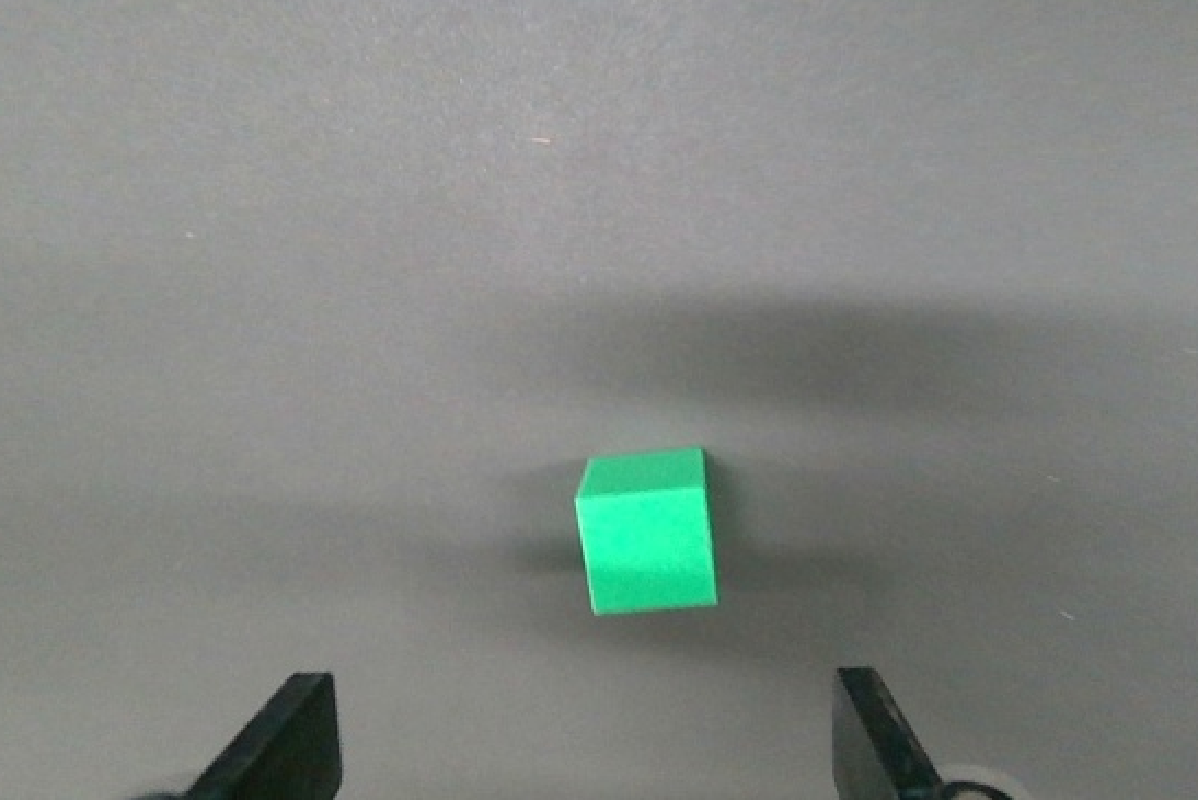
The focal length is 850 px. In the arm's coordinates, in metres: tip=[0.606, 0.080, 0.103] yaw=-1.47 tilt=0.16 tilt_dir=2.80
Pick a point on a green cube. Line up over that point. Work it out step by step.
Green cube: pixel (642, 505)
Where the gripper would land: (620, 576)
Gap right in the image ≈ 0.006 m
Gap up in the image ≈ 0.020 m
Image right, in the arm's axes = (cos(yaw), sin(yaw)) = (cos(-1.47), sin(-1.47)) = (0.101, -0.995)
Image up, in the arm's axes = (-sin(yaw), cos(yaw)) = (0.995, 0.101)
Move = gap right * image right + gap up * image up = 0.006 * (0.101, -0.995) + 0.020 * (0.995, 0.101) = (0.021, -0.004) m
New position = tip + move = (0.606, 0.080) + (0.021, -0.004) = (0.627, 0.076) m
Length of the move = sqrt(0.021^2 + (-0.004)^2) = 0.021 m
Lined up already (within 0.02 m)? 0.021 >= 0.02, so no
